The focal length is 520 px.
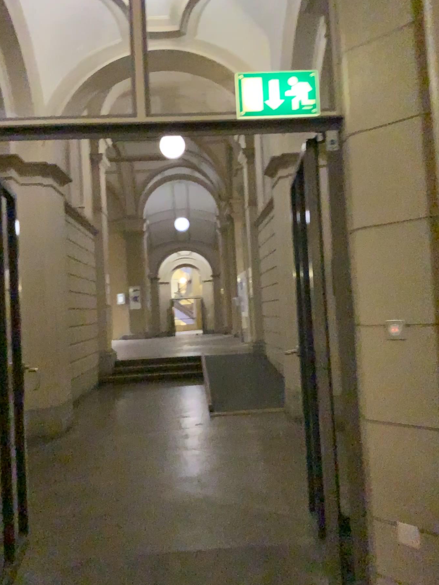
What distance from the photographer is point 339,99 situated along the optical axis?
2.27 m

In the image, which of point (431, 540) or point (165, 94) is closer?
point (431, 540)

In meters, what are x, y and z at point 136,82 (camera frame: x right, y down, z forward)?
(-0.37, -0.93, 2.30)

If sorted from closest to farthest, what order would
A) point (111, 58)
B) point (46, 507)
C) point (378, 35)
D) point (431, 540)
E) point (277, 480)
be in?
point (431, 540) → point (378, 35) → point (111, 58) → point (46, 507) → point (277, 480)

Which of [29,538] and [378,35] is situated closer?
[378,35]

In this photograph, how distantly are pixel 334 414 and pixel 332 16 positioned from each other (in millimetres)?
1811

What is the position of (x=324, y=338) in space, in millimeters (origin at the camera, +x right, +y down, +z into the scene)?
(543, 238, 2698)

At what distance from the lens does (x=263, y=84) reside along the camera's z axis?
2.28 metres

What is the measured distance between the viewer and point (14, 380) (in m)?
2.77

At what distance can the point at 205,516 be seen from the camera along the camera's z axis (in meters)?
3.31

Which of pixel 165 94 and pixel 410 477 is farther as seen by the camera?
pixel 165 94

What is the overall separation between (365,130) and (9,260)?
6.69ft

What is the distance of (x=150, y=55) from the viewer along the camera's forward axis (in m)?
2.32

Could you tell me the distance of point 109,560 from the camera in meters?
2.81

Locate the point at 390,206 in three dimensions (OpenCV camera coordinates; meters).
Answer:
(0.69, -0.34, 2.08)

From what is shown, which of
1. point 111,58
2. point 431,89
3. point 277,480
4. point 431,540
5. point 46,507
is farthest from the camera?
point 277,480

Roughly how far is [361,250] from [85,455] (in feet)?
11.5

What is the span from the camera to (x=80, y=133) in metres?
2.29

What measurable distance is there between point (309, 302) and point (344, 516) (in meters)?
1.05

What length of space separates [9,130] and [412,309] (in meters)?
1.83

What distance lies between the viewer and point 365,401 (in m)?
2.21

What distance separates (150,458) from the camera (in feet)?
15.1

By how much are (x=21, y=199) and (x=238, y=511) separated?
2.56 metres
